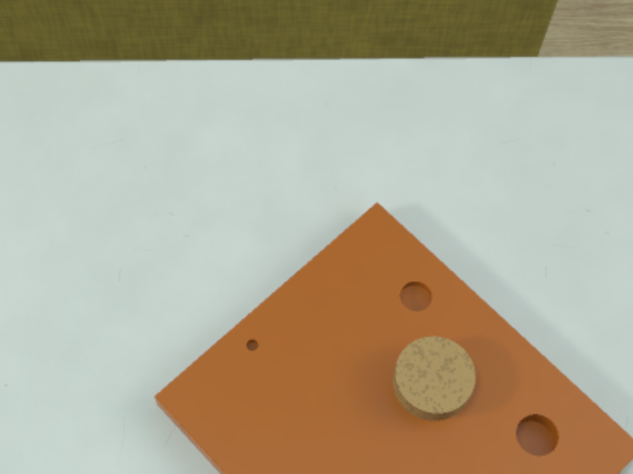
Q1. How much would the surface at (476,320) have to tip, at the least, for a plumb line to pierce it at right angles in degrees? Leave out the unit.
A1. 0

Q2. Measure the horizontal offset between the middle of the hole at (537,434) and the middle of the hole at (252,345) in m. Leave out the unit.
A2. 0.13

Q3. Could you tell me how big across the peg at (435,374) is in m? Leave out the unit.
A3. 0.04

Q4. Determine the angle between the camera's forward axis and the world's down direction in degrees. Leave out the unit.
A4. 24

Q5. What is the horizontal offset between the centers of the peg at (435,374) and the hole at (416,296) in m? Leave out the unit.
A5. 0.04

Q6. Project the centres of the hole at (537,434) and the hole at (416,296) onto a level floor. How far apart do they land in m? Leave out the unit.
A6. 0.08

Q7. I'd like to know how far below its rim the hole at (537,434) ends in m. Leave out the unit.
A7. 0.01

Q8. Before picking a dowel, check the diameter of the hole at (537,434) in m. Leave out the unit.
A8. 0.02

